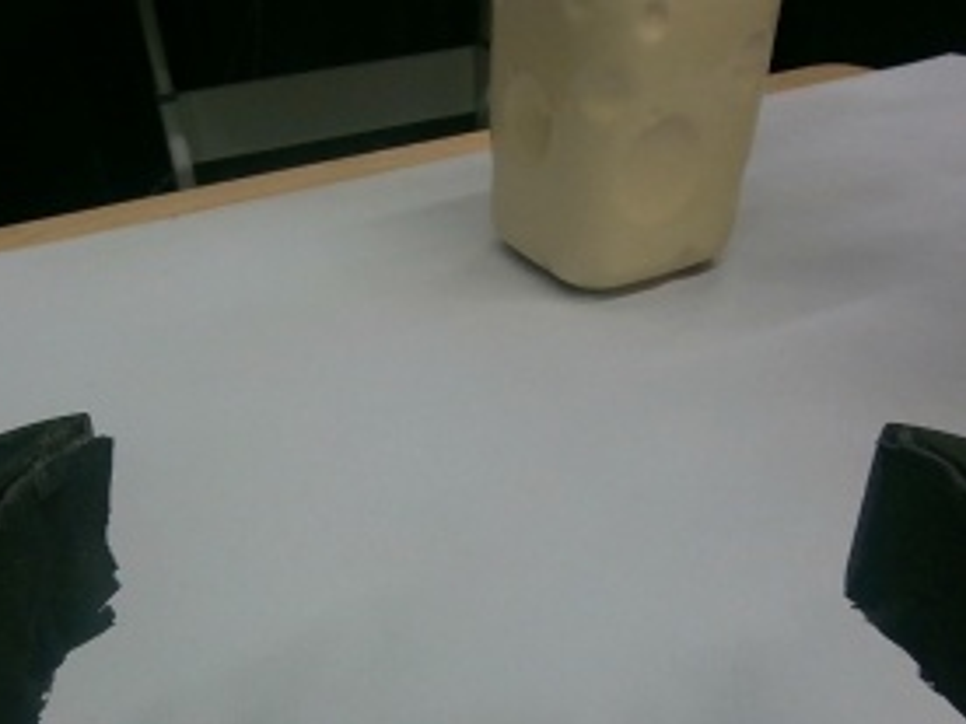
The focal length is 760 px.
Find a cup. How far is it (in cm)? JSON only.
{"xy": [624, 78], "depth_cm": 25.0}
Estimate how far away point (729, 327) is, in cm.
28.2
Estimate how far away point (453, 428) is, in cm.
24.1
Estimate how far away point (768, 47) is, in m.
0.265
